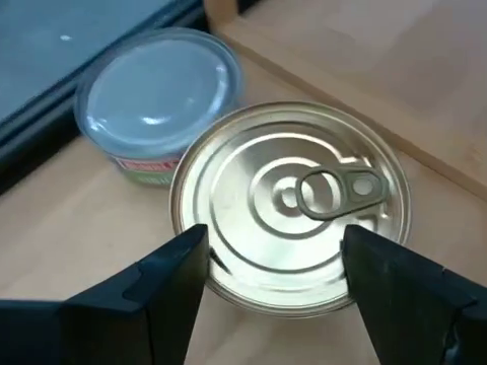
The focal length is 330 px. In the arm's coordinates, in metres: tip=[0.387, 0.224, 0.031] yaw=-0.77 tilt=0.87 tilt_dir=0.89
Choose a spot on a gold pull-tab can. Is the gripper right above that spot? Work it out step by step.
Gold pull-tab can: at (290, 213)
Where the gripper would land: (270, 243)
Error right in the picture ~ 0.007 m
Error up in the picture ~ 0.010 m
Picture right, in the arm's axes = (cos(yaw), sin(yaw)) = (cos(-0.77), sin(-0.77)) = (0.718, -0.696)
Picture up, in the arm's axes = (-sin(yaw), cos(yaw)) = (0.696, 0.718)
Move = error right * picture right + error up * picture up = 0.007 * (0.718, -0.696) + 0.010 * (0.696, 0.718) = (0.012, 0.002) m
New position = tip + move = (0.387, 0.224) + (0.012, 0.002) = (0.399, 0.226) m
Distance to move = sqrt(0.012**2 + 0.002**2) = 0.012 m
Lined up (within 0.02 m)? 0.012 < 0.02, so yes
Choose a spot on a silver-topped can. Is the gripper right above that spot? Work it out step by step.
Silver-topped can: at (161, 96)
Where the gripper would land: (270, 243)
Error right in the picture ~ -0.049 m
Error up in the picture ~ 0.079 m
Picture right, in the arm's axes = (cos(yaw), sin(yaw)) = (cos(-0.77), sin(-0.77)) = (0.718, -0.696)
Picture up, in the arm's axes = (-sin(yaw), cos(yaw)) = (0.696, 0.718)
Move = error right * picture right + error up * picture up = -0.049 * (0.718, -0.696) + 0.079 * (0.696, 0.718) = (0.020, 0.091) m
New position = tip + move = (0.387, 0.224) + (0.020, 0.091) = (0.407, 0.315) m
Distance to move = sqrt(0.020**2 + 0.091**2) = 0.093 m
Lined up (within 0.02 m)? 0.093 >= 0.02, so no
